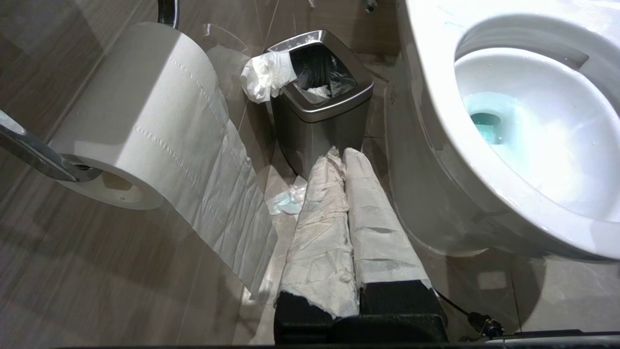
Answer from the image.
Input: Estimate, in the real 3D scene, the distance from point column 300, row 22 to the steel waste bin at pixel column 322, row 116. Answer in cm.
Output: 59.3 centimeters.
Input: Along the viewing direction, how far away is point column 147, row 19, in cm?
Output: 29.7 centimeters.
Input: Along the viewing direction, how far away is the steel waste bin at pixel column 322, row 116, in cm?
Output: 60.0 centimeters.
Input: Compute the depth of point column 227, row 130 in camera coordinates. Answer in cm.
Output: 25.5 centimeters.
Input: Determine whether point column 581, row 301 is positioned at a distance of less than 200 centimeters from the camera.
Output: Yes.
